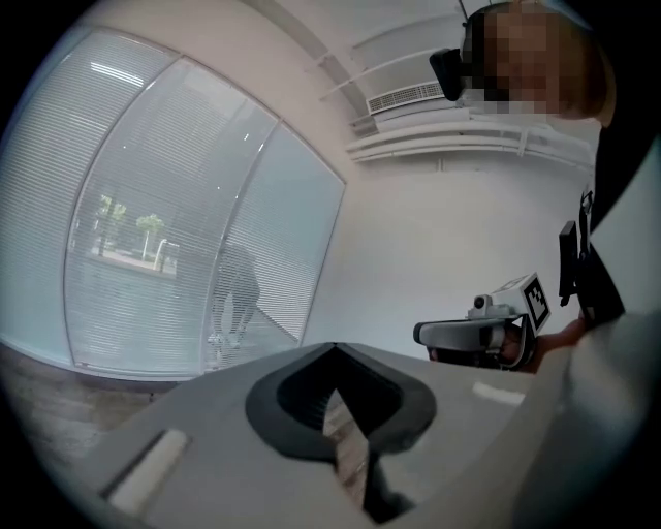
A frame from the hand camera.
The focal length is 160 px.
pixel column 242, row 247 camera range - 112.9 cm
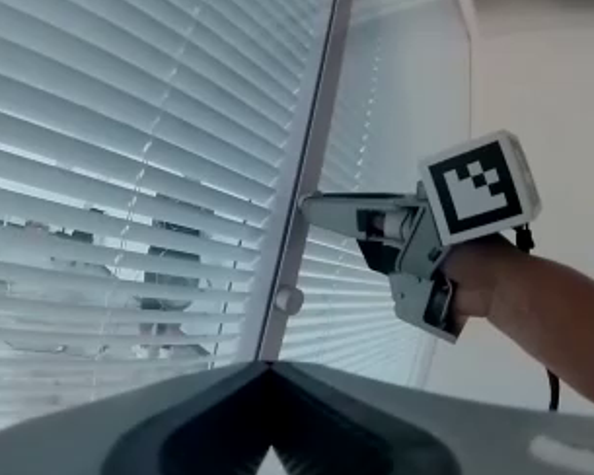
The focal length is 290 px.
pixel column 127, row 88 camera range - 17.7 cm
